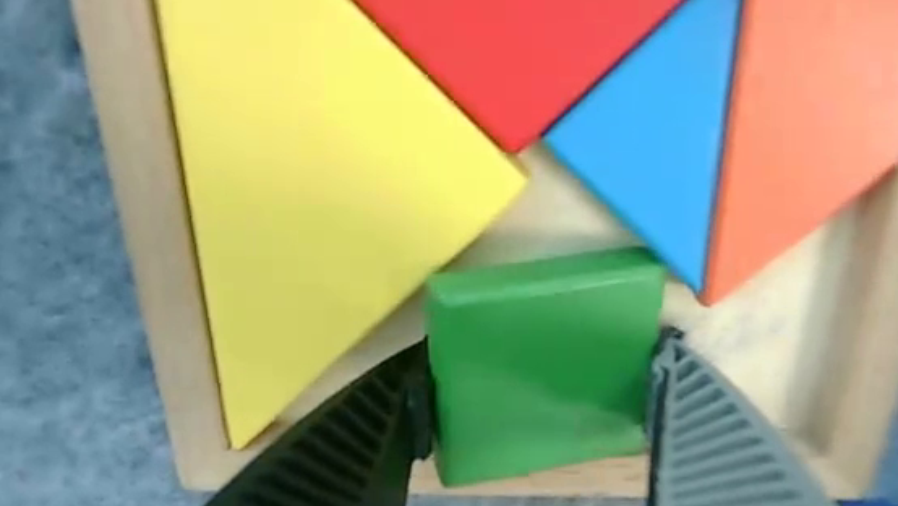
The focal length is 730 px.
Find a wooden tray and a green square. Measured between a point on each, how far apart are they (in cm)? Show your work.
Wooden tray: pixel (111, 159), depth ~ 10.1 cm
Green square: pixel (543, 328), depth ~ 10.6 cm
Difference across the image ~ 6.4 cm
Depth difference = 10.6 - 10.1 = 0.5 cm
Distance = sqrt(difference across the image**2 + depth difference**2) = sqrt(6.4**2 + 0.5**2) = 6.4 cm
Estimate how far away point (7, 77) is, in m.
0.105
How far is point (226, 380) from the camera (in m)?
0.115
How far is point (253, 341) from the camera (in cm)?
11.1
